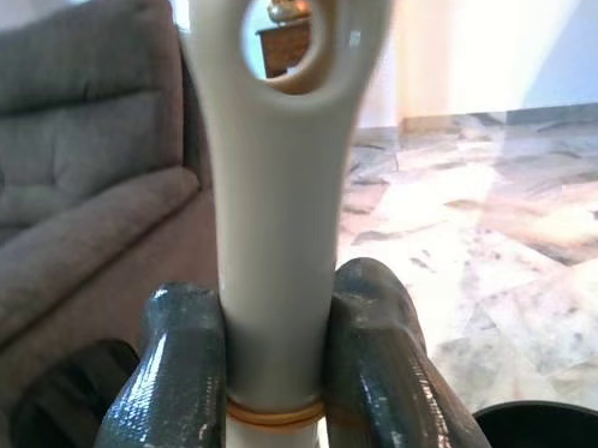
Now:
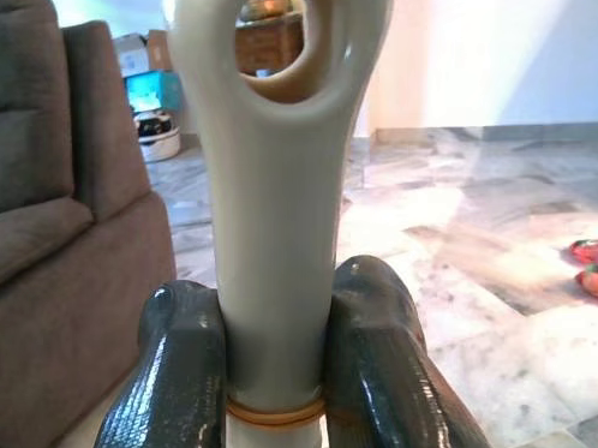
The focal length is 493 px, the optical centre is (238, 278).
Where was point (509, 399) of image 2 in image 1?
[563, 330]
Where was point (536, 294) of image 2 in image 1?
[575, 249]
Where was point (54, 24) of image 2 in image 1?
[171, 21]
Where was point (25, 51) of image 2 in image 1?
[154, 42]
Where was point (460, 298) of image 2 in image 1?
[506, 255]
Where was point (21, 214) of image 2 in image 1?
[149, 179]
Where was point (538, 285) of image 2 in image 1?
[577, 241]
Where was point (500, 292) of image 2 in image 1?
[542, 249]
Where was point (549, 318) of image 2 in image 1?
[590, 267]
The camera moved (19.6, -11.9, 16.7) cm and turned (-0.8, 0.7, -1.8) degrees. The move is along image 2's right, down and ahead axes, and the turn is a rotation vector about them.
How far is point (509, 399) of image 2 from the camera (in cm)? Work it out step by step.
In image 1: (563, 330)
Lens distortion: small
With the camera's turn undone = (563, 330) rotated by (0.8, -0.7, 1.8) degrees = (552, 333)
Parallax in y = 333 − 399 = -66 px
Pixels from centre = 333 − 278 = 55 px
Depth = (focal length × move down − pixels from centre × move ahead) ÷ parallax = (493 × (-11.9) − 55 × 16.7) ÷ (-66) = (-5866.7 − 918.5) ÷ (-66) = -6785.2 ÷ (-66) = 102.8 cm
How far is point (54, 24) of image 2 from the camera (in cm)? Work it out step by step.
In image 1: (171, 21)
Lens distortion: small
With the camera's turn undone = (171, 21) rotated by (0.8, -0.7, 1.8) degrees = (173, 10)
Parallax in x = 173 − 54 = 119 px
Pixels from centre = 173 − 238 = -65 px
Depth = (focal length × move right − pixels from centre × move ahead) ÷ parallax = (493 × 19.6 − (-65) × 16.7) ÷ 119 = (9662.8 − (-1085.5)) ÷ 119 = 10748.3 ÷ 119 = 90.3 cm
